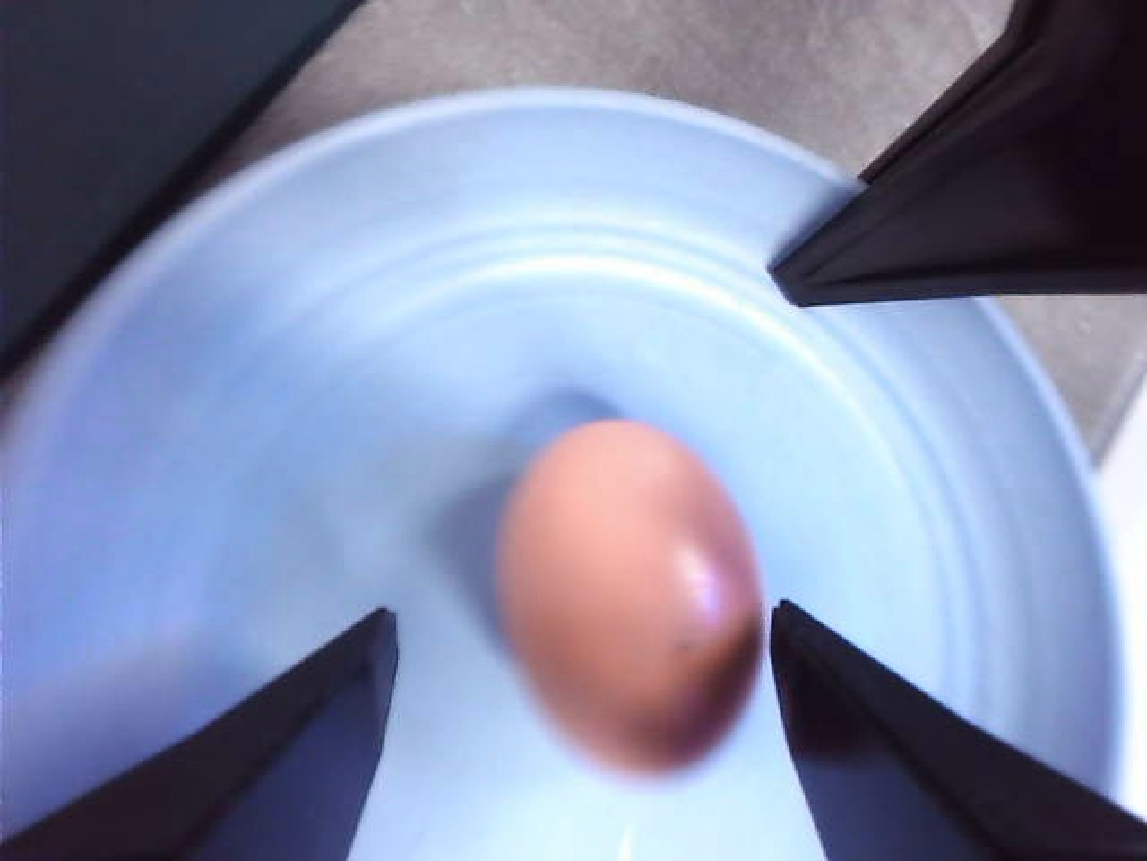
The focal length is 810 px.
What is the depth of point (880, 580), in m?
0.184
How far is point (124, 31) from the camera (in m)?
0.209
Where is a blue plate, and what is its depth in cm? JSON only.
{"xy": [273, 438], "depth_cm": 16.1}
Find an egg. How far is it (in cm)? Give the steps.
Location: (628, 569)
Edge pixels: (512, 650), (749, 542)
Apparent size = √((749 - 512)² + (650 - 542)²) = 260 px
True size ≈ 4.4 cm
Depth = focal length × true size / apparent size = 810 × 4.4 / 260 = 13.7 cm
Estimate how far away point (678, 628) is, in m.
0.127
